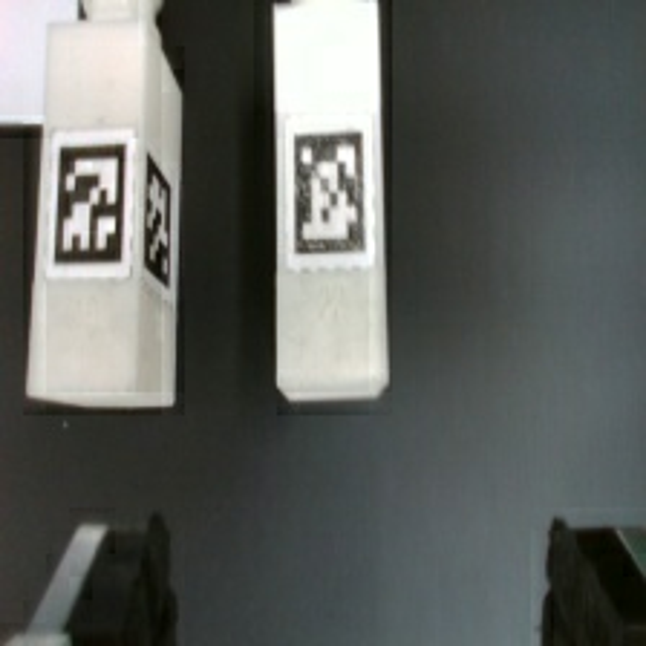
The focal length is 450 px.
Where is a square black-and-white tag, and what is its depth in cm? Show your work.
Position in the image: (93, 174)
Endpoints: (49, 203), (130, 205)
Size in pixels = √((130 − 49)² + (205 − 203)²) = 81 px
True size ≈ 2.3 cm
Depth = focal length × true size ÷ size in pixels = 450 × 2.3 ÷ 81 = 12.8 cm
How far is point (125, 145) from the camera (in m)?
0.131
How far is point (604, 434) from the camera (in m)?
0.151
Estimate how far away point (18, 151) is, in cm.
16.2
